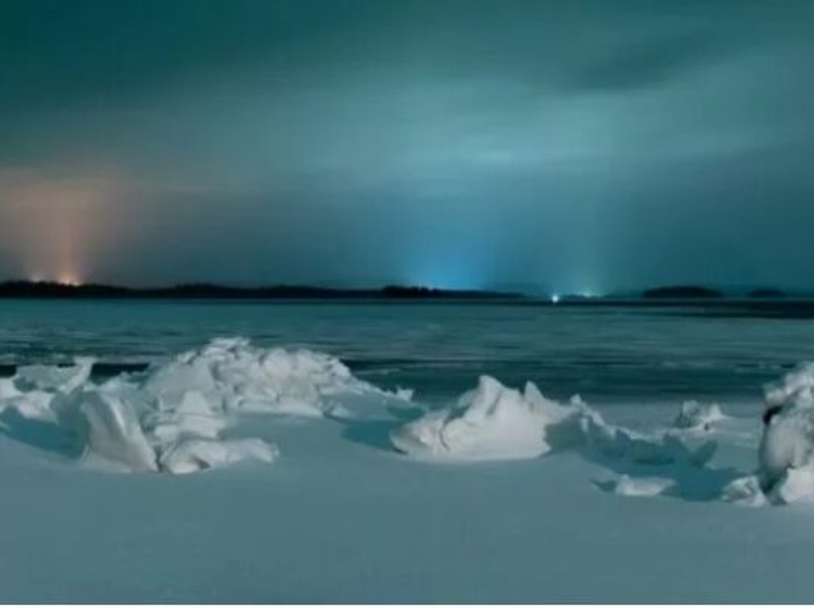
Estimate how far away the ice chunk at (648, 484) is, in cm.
539.8
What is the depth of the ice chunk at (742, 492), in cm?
507.8
